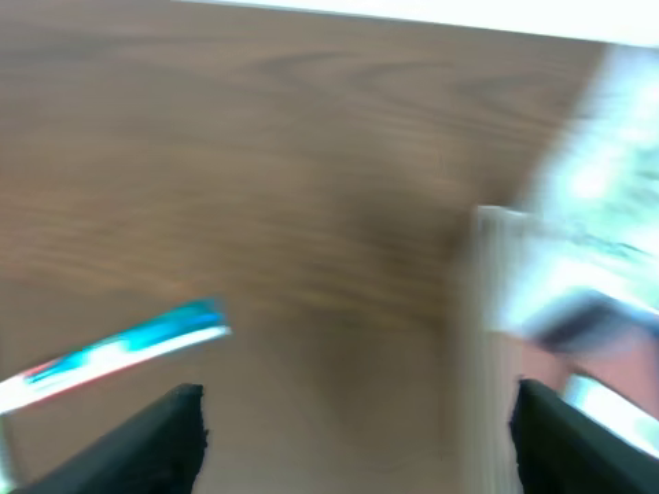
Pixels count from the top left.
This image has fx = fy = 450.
distance camera the surface at column 168, row 81
No need to be exact. -> 44 centimeters
Need depth of the surface at column 41, row 323 from the camera. No need to be exact. -> 32 centimeters
Who is nearer to the camera, the surface at column 299, row 281 or the surface at column 611, row 32? -> The surface at column 299, row 281
Between the surface at column 299, row 281 and the surface at column 176, row 126, what's the distance? No need to be exact. -> 19 centimeters
